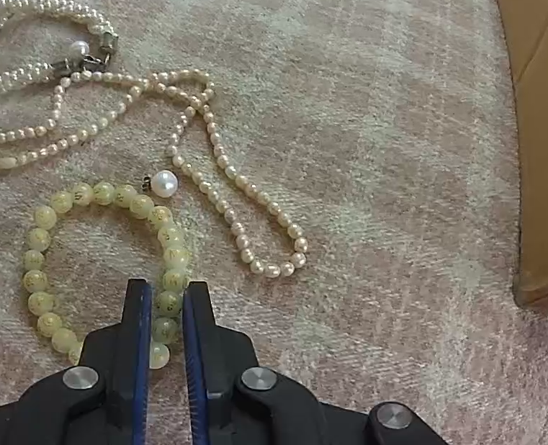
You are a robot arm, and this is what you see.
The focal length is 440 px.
| depth diff point (392, 395) - point (114, 444) | 66 mm |
| depth offset point (508, 213) relative to point (145, 368) | 79 mm |
| depth to point (55, 300) | 124 mm |
| point (472, 241) camera range | 153 mm |
| straight-line distance point (472, 241) to point (401, 129) | 50 mm |
| point (401, 129) camera range | 166 mm |
